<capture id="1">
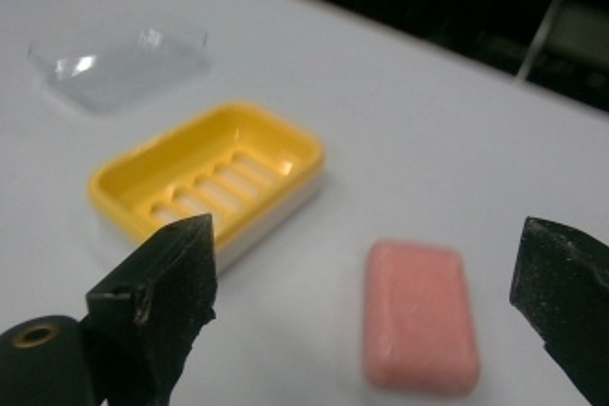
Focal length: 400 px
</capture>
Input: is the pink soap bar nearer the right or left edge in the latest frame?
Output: Right
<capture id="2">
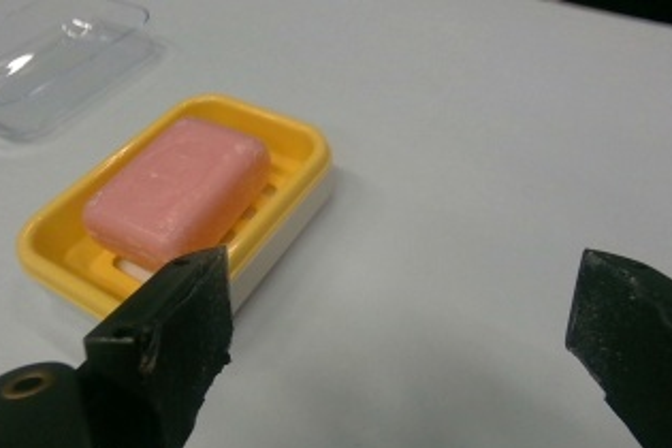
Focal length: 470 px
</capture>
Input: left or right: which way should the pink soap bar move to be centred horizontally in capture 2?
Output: Right
